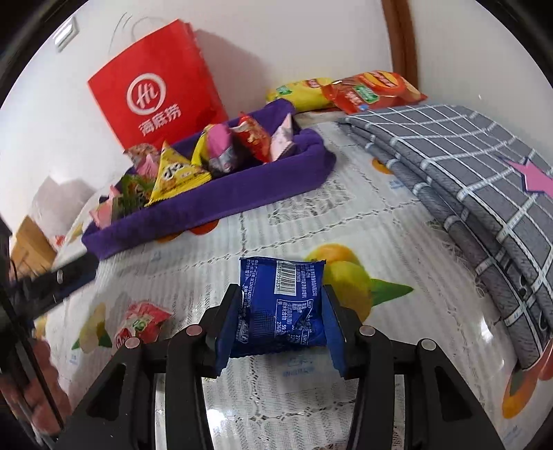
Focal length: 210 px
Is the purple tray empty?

No, it's filled with colourful packets.

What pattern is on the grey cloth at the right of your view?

White crossing lines with a pink star

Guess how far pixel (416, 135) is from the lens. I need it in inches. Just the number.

6.7

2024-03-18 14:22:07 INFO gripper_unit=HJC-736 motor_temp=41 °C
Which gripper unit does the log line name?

The log line names gripper unit HJC-736.

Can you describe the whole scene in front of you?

A table with a printed cloth holds a purple tray or basket full of colourful snack packets, with a red bag standing behind it. A dark blue packet lies between my gripper's fingers, and a smaller red packet is off to the left. A grey cloth with white lines is on the right, and more bright packets lie at the back.

